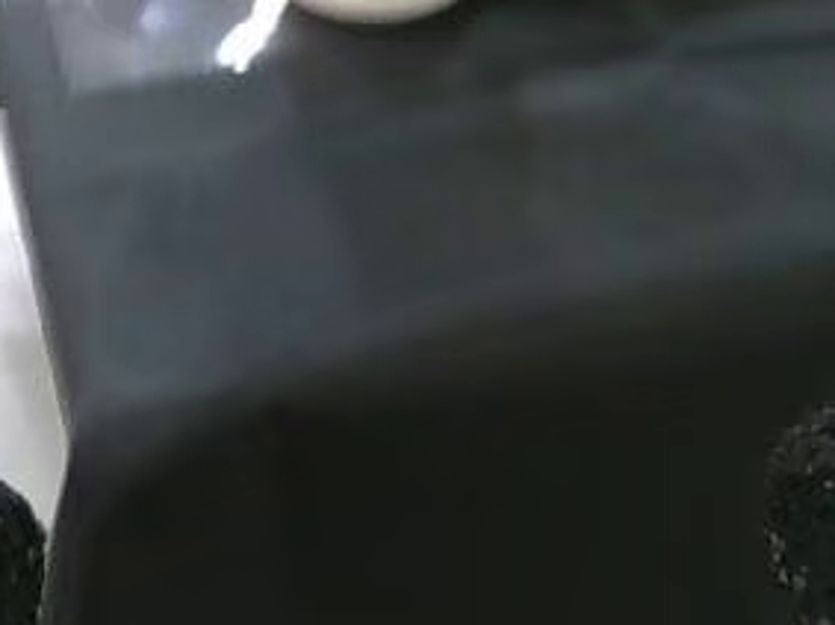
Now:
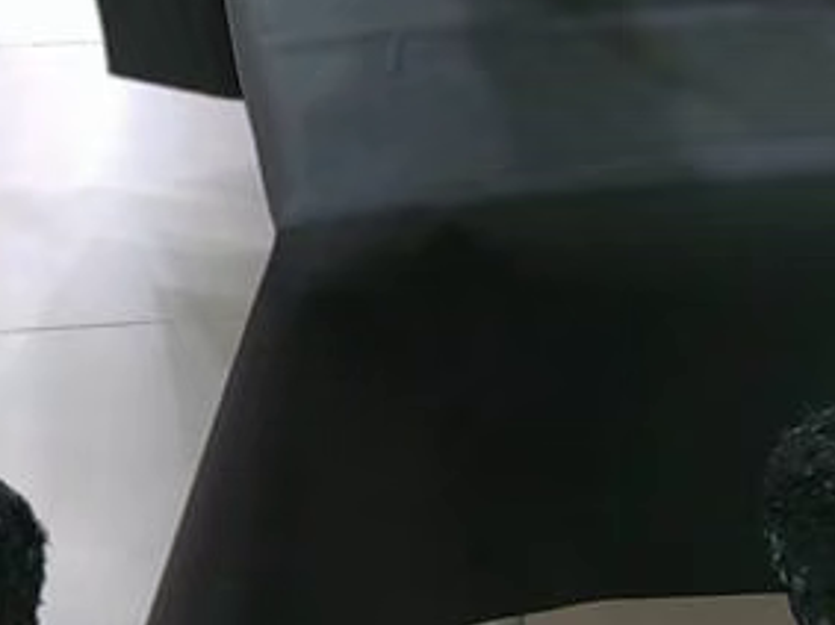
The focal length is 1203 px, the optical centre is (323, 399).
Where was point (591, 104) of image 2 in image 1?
[420, 219]
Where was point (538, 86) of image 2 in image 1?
[359, 203]
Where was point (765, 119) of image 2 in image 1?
[611, 218]
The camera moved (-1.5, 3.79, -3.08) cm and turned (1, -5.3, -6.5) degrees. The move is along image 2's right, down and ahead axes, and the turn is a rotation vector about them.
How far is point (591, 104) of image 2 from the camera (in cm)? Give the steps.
In image 1: (420, 219)
Lens distortion: small
With the camera's turn undone = (420, 219) rotated by (-1, 5.3, 6.5) degrees = (551, 257)
Shift in y = 257 - 104 = 153 px
Pixels from centre = 257 - 399 = -142 px
Depth = (focal length * move down - pixels from centre * move ahead) / shift = (1203 * 3.79 - (-142) * (-3.08)) / 153 = (4559.37 - 437.36) / 153 = 4122.01 / 153 = 26.9 cm
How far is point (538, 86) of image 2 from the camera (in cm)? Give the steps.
In image 1: (359, 203)
Lens distortion: small
With the camera's turn undone = (359, 203) rotated by (-1, 5.3, 6.5) degrees = (491, 235)
Shift in y = 235 - 86 = 149 px
Pixels from centre = 235 - 399 = -164 px
Depth = (focal length * move down - pixels from centre * move ahead) / shift = (1203 * 3.79 - (-164) * (-3.08)) / 149 = (4559.37 - 505.12) / 149 = 4054.25 / 149 = 27.2 cm
